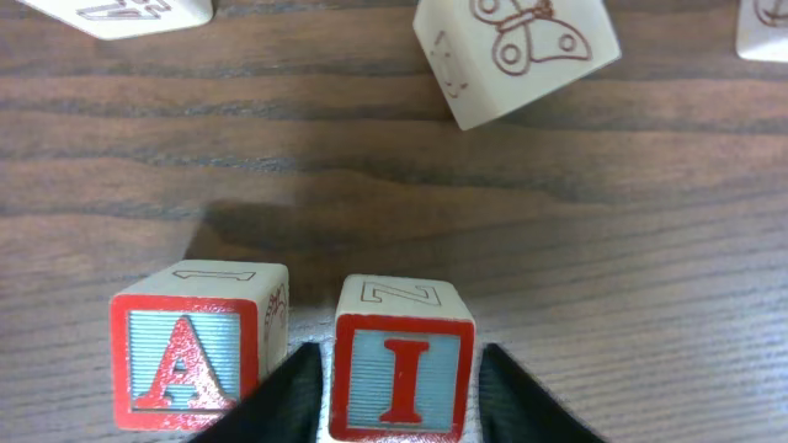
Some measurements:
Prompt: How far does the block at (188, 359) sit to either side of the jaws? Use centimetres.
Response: Measured left/right from the fingertips, the block at (188, 359) sits 4.2 centimetres left.

